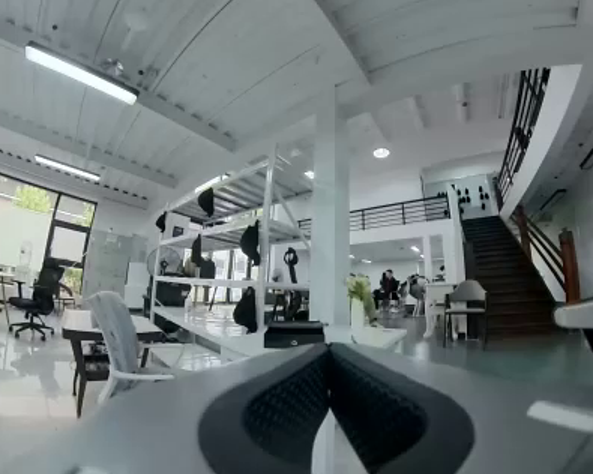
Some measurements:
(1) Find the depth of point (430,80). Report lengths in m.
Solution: 1.48 meters.
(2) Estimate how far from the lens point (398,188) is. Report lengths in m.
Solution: 6.67 meters.
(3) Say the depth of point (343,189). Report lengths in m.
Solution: 1.81 meters.
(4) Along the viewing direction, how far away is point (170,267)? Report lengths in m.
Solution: 5.28 meters.
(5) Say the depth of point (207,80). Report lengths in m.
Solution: 2.01 meters.
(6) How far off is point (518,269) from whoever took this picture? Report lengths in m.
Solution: 3.18 meters.
